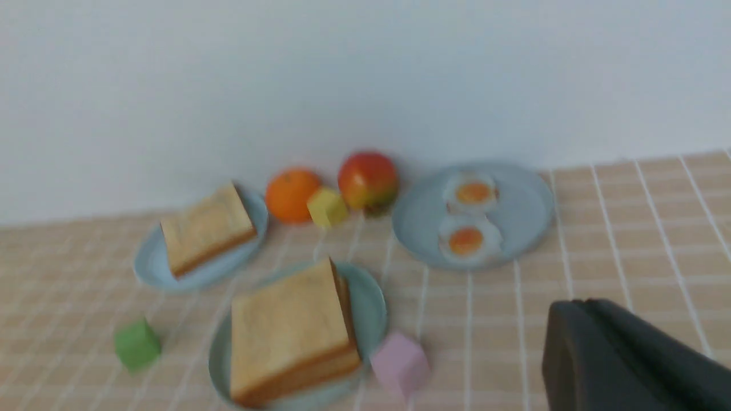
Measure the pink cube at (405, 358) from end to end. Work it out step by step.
Physical size ≈ 4.9 cm
Opposite edges: (383, 387), (418, 343)
Size in pixels = √((418 - 383)² + (387 - 343)²) = 56 px
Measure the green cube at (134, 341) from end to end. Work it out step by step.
Physical size ≈ 4.8 cm
Opposite edges: (126, 326), (147, 365)
Size in pixels = √((147 - 126)² + (365 - 326)²) = 44 px
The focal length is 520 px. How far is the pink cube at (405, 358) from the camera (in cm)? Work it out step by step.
Depth = focal length × physical size / size in pixels = 520 × 4.9 / 56 = 45.5 cm
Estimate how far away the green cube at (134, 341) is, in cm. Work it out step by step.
Depth = focal length × physical size / size in pixels = 520 × 4.8 / 44 = 56.7 cm
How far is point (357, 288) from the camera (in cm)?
55.9
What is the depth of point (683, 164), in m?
0.591
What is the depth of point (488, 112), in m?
0.620
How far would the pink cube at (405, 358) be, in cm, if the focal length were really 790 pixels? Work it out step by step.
Depth = focal length × physical size / size in pixels = 790 × 4.9 / 56 = 69.1 cm
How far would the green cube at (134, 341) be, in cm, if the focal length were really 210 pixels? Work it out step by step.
Depth = focal length × physical size / size in pixels = 210 × 4.8 / 44 = 22.9 cm
